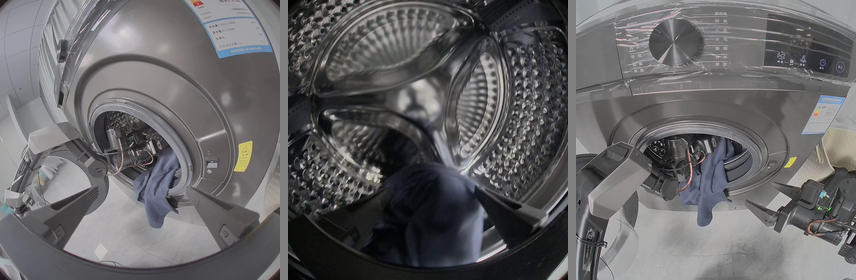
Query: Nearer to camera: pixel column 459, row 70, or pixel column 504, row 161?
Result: pixel column 459, row 70
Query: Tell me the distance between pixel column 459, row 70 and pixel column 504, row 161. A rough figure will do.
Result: 27 cm
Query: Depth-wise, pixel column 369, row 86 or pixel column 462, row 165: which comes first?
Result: pixel column 369, row 86
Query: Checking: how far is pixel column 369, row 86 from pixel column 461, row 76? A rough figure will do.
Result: 17 cm
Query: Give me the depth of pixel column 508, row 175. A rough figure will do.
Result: 20 cm
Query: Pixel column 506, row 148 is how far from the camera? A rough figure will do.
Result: 23 cm
